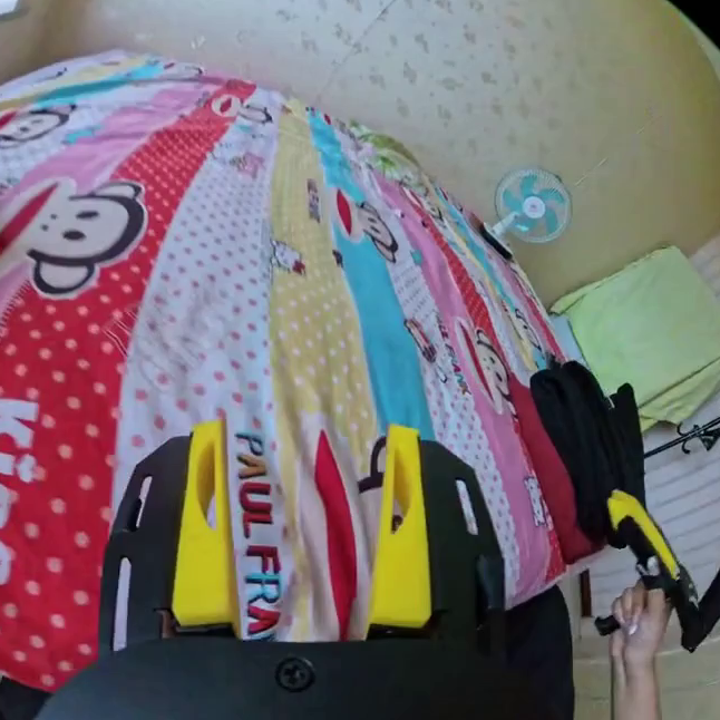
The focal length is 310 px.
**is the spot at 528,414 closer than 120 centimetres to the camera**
yes

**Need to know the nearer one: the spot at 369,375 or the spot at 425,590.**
the spot at 425,590

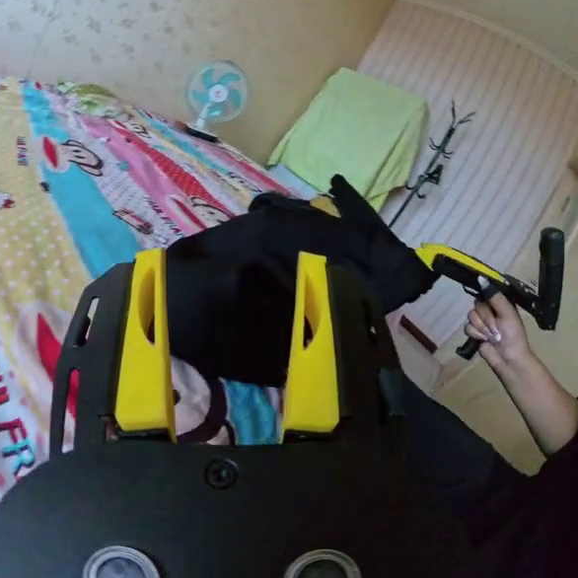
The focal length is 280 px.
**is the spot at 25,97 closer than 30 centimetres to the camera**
no

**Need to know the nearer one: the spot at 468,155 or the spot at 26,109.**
the spot at 26,109

